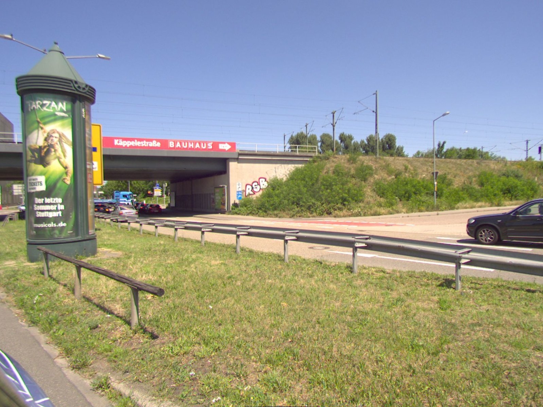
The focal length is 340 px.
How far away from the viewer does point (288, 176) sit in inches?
1436

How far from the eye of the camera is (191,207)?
166 ft

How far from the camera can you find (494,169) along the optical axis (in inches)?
1913

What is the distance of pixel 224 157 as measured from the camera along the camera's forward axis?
1456 inches

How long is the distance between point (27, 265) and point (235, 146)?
30482 mm

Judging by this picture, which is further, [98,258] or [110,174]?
[110,174]

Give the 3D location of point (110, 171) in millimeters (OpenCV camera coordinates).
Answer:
(-17031, -3292, 36583)

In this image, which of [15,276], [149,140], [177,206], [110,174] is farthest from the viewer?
[177,206]

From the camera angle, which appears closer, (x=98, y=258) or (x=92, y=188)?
(x=98, y=258)

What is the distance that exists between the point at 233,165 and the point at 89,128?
2860cm

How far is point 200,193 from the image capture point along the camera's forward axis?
4689 centimetres

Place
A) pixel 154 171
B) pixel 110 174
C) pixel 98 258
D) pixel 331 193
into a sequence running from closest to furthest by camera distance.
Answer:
pixel 98 258, pixel 331 193, pixel 154 171, pixel 110 174

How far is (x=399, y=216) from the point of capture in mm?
28611

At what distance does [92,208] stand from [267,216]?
23.7 metres

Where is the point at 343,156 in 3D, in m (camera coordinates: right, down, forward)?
(8.97, -5.60, 41.39)

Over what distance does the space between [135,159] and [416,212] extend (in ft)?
93.1

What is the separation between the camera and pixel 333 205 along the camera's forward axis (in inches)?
1228

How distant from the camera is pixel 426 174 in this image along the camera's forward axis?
4238 centimetres

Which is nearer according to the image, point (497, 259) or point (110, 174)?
point (497, 259)

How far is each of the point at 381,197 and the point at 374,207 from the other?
10.4 ft

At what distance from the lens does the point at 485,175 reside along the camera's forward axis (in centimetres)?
4377

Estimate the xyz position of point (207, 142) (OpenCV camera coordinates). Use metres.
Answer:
(-6.78, -6.29, 36.35)

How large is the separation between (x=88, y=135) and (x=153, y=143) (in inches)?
1052
